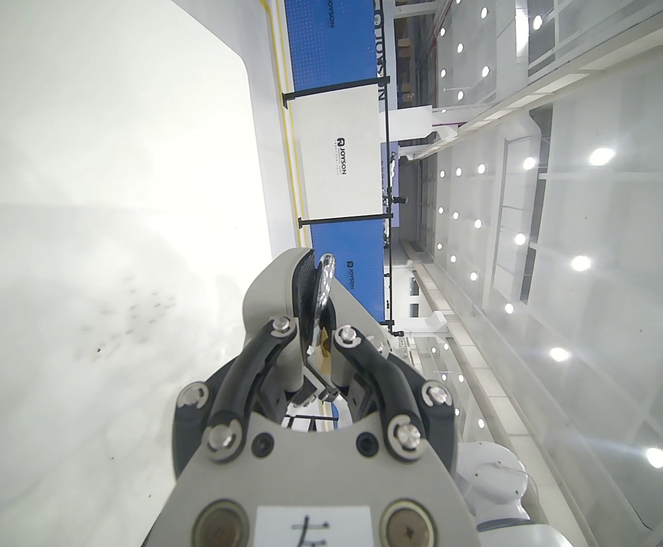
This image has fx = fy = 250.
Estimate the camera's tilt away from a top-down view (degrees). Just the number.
83

